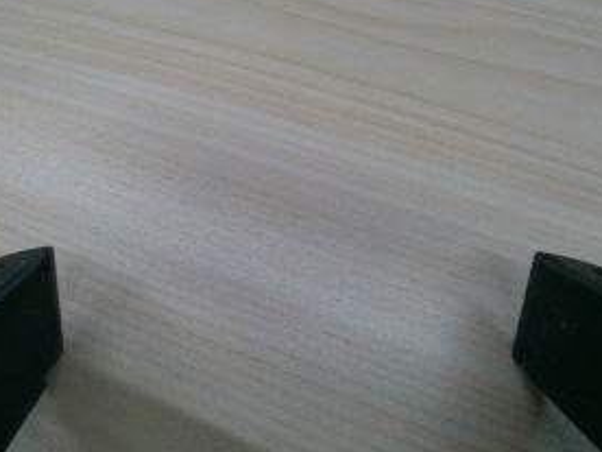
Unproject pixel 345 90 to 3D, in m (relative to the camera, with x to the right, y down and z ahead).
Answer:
(0.012, -0.037, 0.132)

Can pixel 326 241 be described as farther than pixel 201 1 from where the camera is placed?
No

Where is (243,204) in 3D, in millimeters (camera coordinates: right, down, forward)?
(-14, -5, 112)

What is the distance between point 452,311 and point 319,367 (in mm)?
32

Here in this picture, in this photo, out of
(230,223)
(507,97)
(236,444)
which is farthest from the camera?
(507,97)

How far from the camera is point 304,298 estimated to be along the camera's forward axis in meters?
0.103

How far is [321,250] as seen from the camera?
0.357ft

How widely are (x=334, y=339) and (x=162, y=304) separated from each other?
0.121 feet

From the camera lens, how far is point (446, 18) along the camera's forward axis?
150 mm

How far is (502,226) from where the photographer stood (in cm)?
11.8

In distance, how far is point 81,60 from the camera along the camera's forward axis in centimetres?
12.7

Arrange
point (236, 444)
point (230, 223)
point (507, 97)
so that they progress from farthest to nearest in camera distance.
point (507, 97) > point (230, 223) > point (236, 444)

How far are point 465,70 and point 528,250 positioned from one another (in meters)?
0.055

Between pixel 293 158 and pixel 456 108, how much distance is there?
0.048m

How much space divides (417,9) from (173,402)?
13.2 cm

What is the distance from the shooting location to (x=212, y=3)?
143mm

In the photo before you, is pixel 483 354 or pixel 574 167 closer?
pixel 483 354

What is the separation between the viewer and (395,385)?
9.7 centimetres

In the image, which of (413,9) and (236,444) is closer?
(236,444)

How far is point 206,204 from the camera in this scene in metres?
0.111

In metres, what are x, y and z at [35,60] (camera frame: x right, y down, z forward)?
(-0.075, -0.047, 0.126)

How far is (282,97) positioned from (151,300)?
0.213ft

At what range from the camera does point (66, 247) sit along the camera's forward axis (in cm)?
10.1
